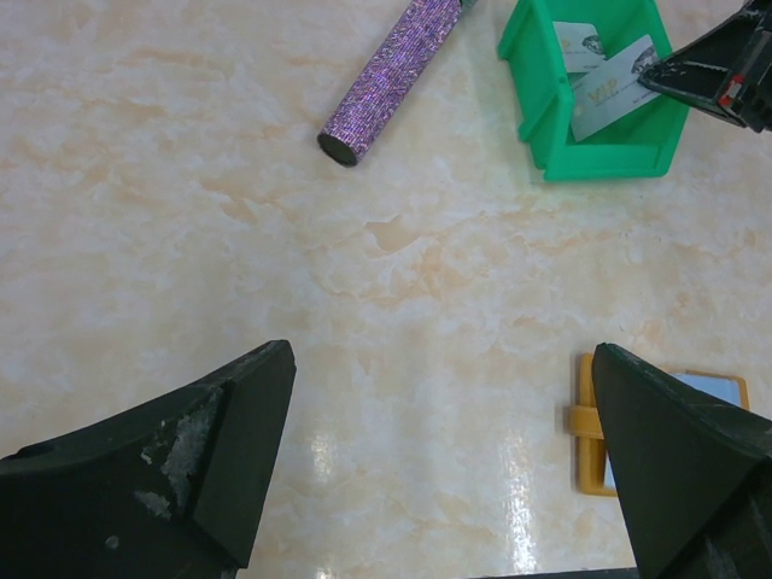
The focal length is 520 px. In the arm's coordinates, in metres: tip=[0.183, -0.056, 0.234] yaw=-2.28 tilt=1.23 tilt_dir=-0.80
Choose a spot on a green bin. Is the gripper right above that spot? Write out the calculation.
Green bin: at (631, 150)
Spot straight below the gripper: (355, 428)
Offset right in the image ~ 0.212 m
Offset up in the image ~ 0.228 m
Image right, in the arm's axes = (cos(yaw), sin(yaw)) = (cos(-2.28), sin(-2.28)) = (-0.651, -0.759)
Image up, in the arm's axes = (-sin(yaw), cos(yaw)) = (0.759, -0.651)
Move = offset right * image right + offset up * image up = 0.212 * (-0.651, -0.759) + 0.228 * (0.759, -0.651) = (0.035, -0.309) m
Goal = tip + move = (0.183, -0.056) + (0.035, -0.309) = (0.218, -0.365) m
Distance to move = sqrt(0.035**2 + (-0.309)**2) = 0.311 m
Lined up (within 0.02 m)? 0.311 >= 0.02, so no
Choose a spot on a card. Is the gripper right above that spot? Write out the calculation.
Card: at (609, 95)
Spot straight below the gripper: (355, 428)
Offset right in the image ~ 0.191 m
Offset up in the image ~ 0.271 m
Image right, in the arm's axes = (cos(yaw), sin(yaw)) = (cos(-2.28), sin(-2.28)) = (-0.651, -0.759)
Image up, in the arm's axes = (-sin(yaw), cos(yaw)) = (0.759, -0.651)
Move = offset right * image right + offset up * image up = 0.191 * (-0.651, -0.759) + 0.271 * (0.759, -0.651) = (0.081, -0.321) m
Goal = tip + move = (0.183, -0.056) + (0.081, -0.321) = (0.264, -0.377) m
Distance to move = sqrt(0.081**2 + (-0.321)**2) = 0.331 m
Lined up (within 0.02 m)? 0.331 >= 0.02, so no
